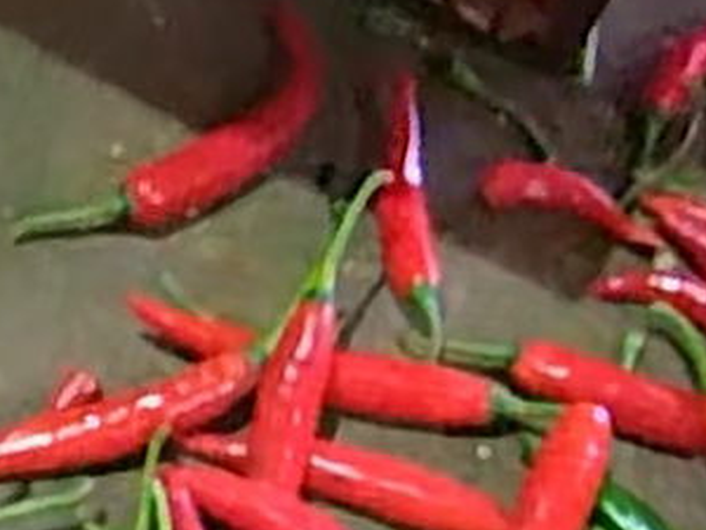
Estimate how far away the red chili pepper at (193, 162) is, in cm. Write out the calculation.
Opposite edges: (20, 243), (300, 16)
Real size ≈ 13.0 cm
Apparent size = sqrt((300 - 20)^2 + (243 - 16)^2) = 360 px
Focal length ≈ 1750 px
Distance from the camera = focal length * real size / apparent size = 1750 * 13.0 / 360 = 63.2 cm
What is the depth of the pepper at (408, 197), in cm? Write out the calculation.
Opposite edges: (399, 77), (433, 350)
Real size ≈ 9.8 cm
Apparent size = sqrt((433 - 399)^2 + (350 - 77)^2) = 275 px
Distance from the camera = focal length * real size / apparent size = 1750 * 9.8 / 275 = 62.4 cm
